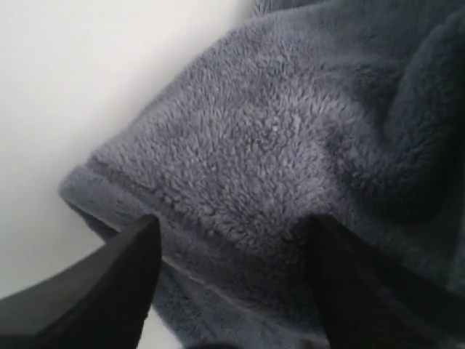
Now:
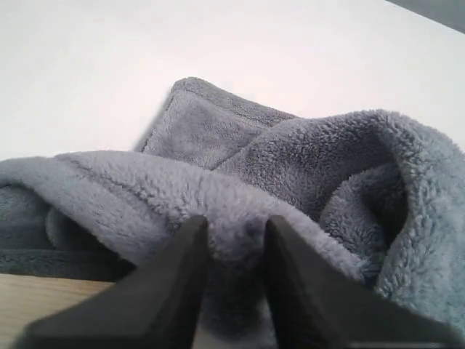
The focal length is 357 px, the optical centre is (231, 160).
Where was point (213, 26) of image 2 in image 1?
out of view
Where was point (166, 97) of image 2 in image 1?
out of view
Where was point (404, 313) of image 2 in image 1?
on the gripper
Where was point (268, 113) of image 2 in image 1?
out of view
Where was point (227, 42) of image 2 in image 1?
out of view
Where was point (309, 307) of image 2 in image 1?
on the gripper
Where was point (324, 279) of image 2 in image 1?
on the gripper
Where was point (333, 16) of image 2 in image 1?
out of view
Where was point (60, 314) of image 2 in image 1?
on the gripper
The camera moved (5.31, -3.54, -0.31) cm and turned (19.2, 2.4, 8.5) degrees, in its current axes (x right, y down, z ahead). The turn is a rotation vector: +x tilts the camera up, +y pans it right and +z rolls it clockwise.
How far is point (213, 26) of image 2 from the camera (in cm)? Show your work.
In image 1: out of view, so can't triangulate
Depth ≈ 38.3 cm
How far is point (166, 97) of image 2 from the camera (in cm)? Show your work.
In image 1: out of view, so can't triangulate
Depth ≈ 32.2 cm
